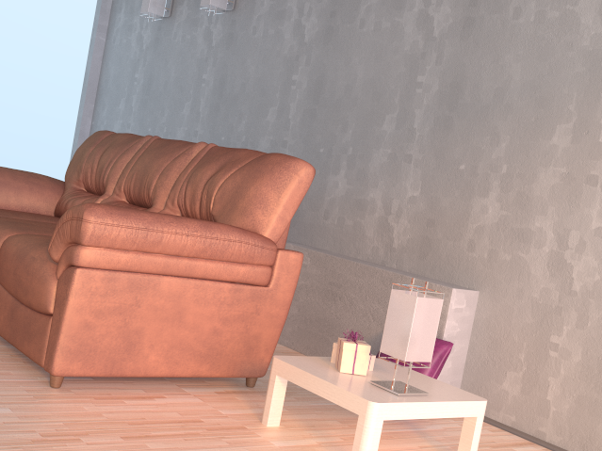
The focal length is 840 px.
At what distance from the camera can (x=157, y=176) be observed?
12.9 ft

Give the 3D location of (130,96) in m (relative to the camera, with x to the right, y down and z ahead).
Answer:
(-1.34, -1.01, 6.65)

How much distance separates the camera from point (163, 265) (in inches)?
117

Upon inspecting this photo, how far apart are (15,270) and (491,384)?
199 centimetres

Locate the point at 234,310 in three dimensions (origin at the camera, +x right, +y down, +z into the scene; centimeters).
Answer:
(-26, 33, 321)

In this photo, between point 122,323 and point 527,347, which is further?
point 527,347

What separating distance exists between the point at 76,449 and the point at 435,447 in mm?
1305

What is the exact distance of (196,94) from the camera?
230 inches

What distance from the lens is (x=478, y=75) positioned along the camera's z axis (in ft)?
12.5

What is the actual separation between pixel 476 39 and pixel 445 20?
0.24 m

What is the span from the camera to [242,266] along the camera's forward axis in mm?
3172

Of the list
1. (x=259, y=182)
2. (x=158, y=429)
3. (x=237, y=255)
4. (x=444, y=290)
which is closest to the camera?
(x=158, y=429)

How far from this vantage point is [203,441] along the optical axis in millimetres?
2608

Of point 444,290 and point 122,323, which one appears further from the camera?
point 444,290

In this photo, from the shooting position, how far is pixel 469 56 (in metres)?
3.87

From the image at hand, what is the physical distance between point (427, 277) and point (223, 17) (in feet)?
8.69

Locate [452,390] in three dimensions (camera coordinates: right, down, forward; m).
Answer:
(0.53, 0.57, 2.88)

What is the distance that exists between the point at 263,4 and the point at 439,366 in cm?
282

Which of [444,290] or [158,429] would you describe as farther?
[444,290]

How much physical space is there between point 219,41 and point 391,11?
169 centimetres

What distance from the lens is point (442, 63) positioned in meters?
4.01

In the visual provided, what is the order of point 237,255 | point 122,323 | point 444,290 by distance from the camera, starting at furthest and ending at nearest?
1. point 444,290
2. point 237,255
3. point 122,323

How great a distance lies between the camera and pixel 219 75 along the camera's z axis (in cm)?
561
